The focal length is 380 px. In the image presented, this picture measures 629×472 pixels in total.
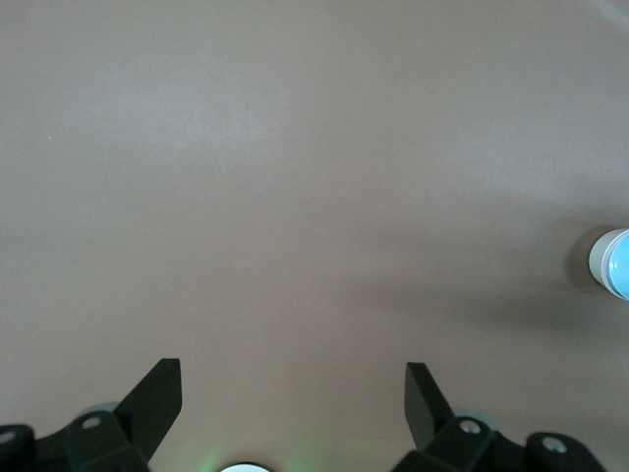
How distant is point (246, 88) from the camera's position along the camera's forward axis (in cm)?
58.1

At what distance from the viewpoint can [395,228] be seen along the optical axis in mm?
618

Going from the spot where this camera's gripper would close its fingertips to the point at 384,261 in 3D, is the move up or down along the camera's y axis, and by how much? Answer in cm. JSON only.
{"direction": "up", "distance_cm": 2.8}

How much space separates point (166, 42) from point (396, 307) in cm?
55.0

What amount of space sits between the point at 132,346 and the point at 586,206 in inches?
31.19

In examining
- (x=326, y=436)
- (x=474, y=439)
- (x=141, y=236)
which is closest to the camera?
(x=474, y=439)

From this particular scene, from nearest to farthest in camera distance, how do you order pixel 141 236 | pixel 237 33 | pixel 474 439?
pixel 474 439 < pixel 237 33 < pixel 141 236

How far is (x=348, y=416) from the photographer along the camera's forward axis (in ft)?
2.208

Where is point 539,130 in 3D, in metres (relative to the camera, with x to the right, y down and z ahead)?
(0.348, -0.173, 0.593)

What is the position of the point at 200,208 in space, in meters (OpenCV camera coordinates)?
(-0.187, -0.050, 0.611)

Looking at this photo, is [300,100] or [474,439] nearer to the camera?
[474,439]

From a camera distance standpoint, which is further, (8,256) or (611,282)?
(8,256)

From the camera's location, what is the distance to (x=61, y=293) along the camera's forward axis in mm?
634

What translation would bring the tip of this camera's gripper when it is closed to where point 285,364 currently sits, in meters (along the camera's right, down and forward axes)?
(-0.045, 0.152, 0.492)

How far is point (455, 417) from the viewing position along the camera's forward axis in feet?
0.374

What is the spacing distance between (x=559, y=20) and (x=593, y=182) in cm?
25.3

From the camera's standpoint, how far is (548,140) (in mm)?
596

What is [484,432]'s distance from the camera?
10.2cm

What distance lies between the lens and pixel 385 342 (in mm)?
650

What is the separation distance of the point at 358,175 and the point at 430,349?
32.2 cm

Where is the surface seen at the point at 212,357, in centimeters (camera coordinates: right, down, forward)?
(-18.0, 20.2, 65.4)

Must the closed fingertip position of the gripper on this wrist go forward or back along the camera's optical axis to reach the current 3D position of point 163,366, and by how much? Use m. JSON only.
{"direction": "back", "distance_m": 0.025}

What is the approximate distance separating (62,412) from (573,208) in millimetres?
941

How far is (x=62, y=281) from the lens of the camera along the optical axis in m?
0.630

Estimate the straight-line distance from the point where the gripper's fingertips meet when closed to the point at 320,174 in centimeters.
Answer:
47.0

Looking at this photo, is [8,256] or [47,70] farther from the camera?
[8,256]

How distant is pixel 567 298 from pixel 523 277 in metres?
0.087
